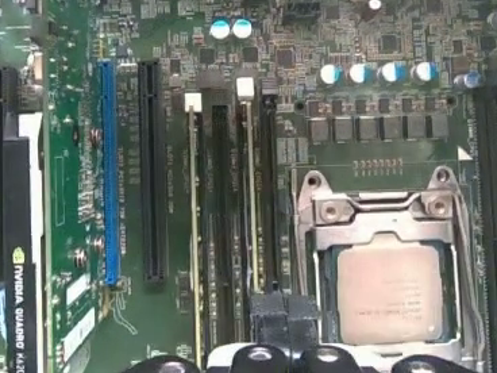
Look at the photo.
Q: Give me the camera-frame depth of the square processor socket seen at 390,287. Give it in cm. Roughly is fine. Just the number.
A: 22
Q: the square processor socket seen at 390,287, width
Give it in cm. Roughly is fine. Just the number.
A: 4
